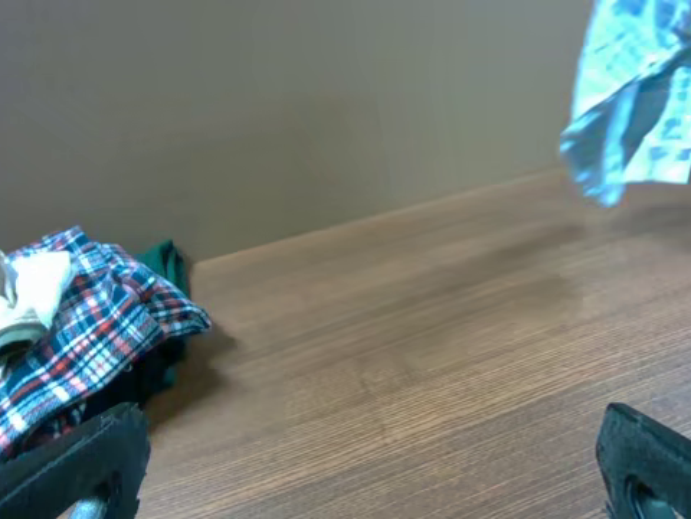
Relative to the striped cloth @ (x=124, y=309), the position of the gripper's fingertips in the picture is lower.
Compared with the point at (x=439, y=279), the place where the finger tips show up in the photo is lower.
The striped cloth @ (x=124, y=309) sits 0.31 m from the gripper's fingertips.
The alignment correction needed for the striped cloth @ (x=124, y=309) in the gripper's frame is 0.18 m to the left and 0.11 m down.
